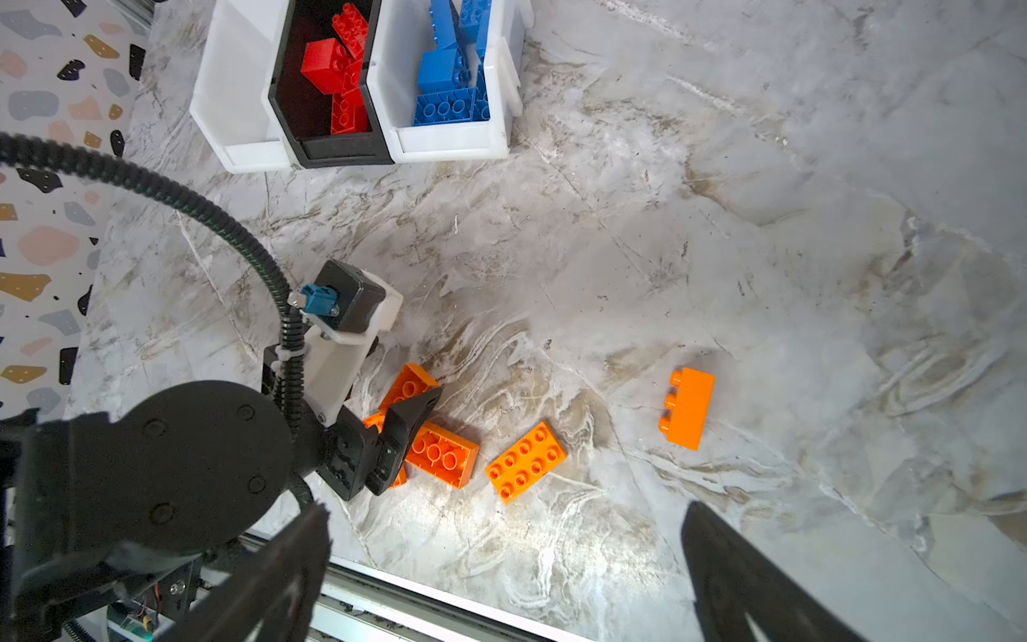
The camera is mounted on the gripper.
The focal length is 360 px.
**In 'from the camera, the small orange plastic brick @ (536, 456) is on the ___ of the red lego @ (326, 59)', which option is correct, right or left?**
right

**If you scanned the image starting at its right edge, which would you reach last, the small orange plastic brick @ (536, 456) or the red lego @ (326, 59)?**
the red lego

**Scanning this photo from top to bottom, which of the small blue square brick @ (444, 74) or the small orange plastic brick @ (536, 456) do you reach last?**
the small orange plastic brick

